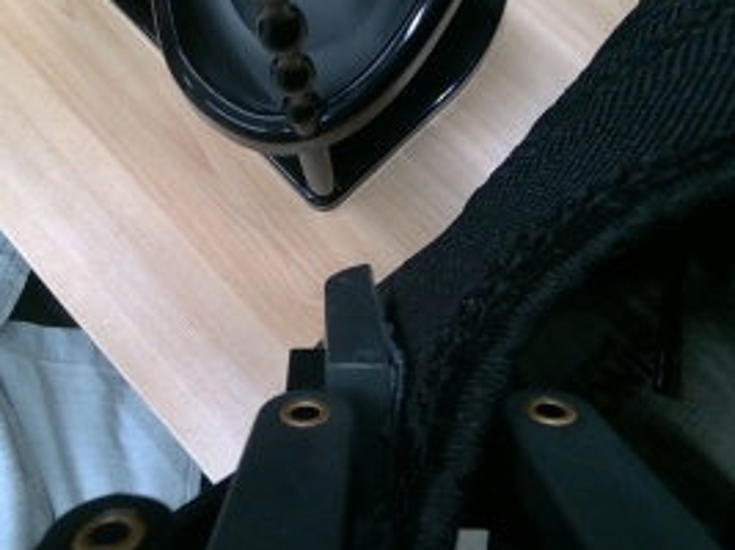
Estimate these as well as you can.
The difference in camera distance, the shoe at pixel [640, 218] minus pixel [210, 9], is -0.189 metres.
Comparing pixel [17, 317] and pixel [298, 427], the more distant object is pixel [17, 317].
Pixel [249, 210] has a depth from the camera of 0.359 metres.
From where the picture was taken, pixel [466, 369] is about 0.077 metres away.
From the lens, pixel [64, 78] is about 0.375 metres away.
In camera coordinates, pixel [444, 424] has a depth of 0.076 metres.
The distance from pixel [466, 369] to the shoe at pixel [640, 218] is 0.028 metres.
